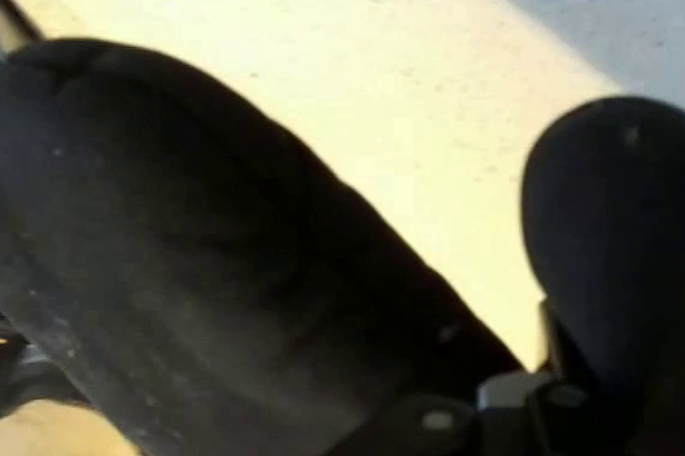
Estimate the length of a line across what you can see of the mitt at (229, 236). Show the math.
Physical span ≈ 7.0 cm
Edge pixels: (81, 390), (311, 152)
Span in pixels = √((311 - 81)² + (390 - 152)²) = 331 px
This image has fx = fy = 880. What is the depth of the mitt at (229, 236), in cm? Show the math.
Distance from the camera = focal length × physical span / span in pixels = 880 × 7.0 / 331 = 18.6 cm
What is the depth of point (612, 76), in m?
0.406
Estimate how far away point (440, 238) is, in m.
0.459
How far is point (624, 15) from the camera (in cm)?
38.3
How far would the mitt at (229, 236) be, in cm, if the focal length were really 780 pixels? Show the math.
Distance from the camera = focal length × physical span / span in pixels = 780 × 7.0 / 331 = 16.5 cm
